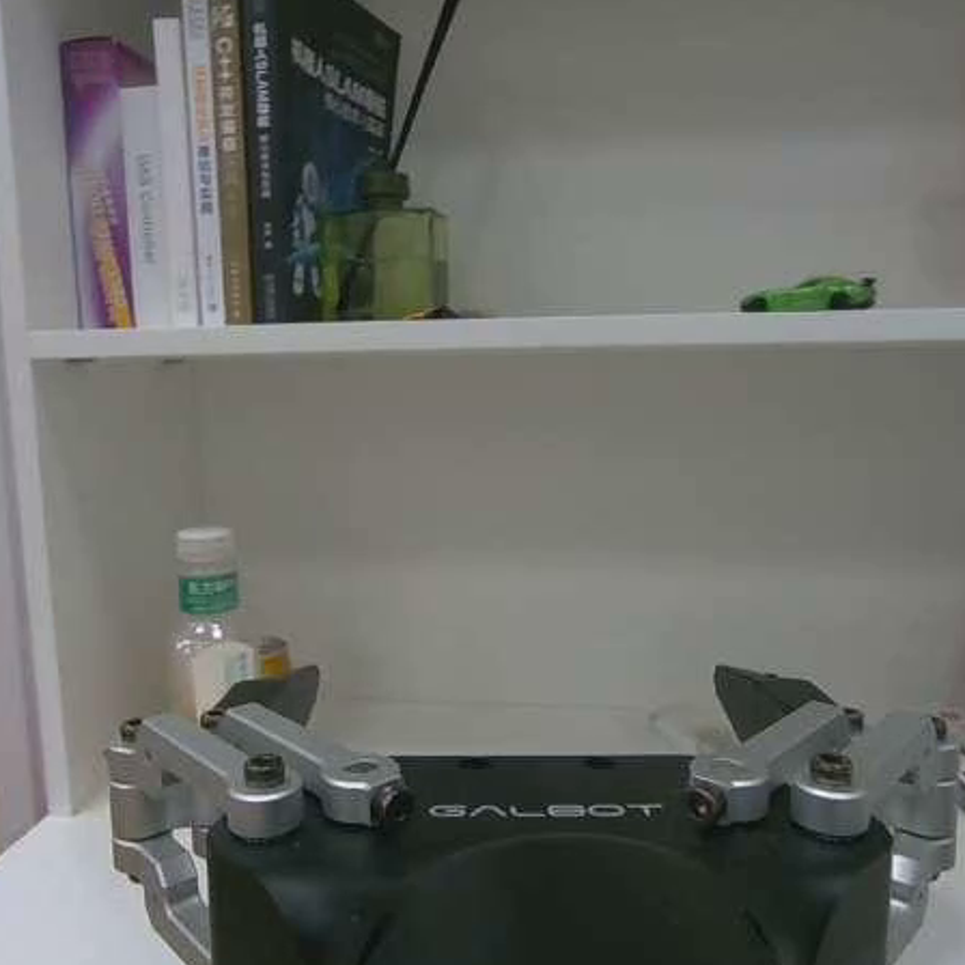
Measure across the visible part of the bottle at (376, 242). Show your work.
Actual size: about 9.5 cm
Opposite edges: (322, 245), (447, 240)
Size in pixels = sqrt((447 - 322)^2 + (245 - 240)^2) = 125 px
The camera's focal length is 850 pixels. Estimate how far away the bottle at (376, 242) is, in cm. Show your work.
Depth = focal length * actual size / size in pixels = 850 * 9.5 / 125 = 64.6 cm
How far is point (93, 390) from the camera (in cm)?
63.7
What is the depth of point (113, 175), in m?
0.60
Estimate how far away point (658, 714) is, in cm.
74.8
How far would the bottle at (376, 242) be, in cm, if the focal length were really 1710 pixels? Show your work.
Depth = focal length * actual size / size in pixels = 1710 * 9.5 / 125 = 130.0 cm
